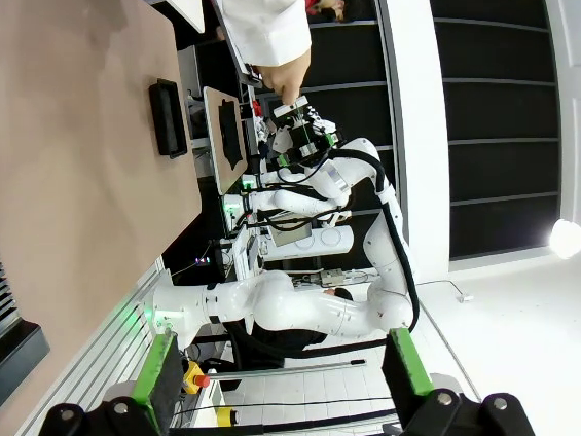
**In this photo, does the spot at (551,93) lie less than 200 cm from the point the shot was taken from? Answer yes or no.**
No

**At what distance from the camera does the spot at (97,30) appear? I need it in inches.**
Looks like 20.8 in.

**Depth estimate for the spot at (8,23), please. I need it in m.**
It's roughly 0.303 m from the lens.

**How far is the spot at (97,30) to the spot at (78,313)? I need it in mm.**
Roughly 466 mm.

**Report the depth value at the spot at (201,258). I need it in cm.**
Roughly 249.0 cm.

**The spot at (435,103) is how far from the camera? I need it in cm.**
That's 432.4 cm.

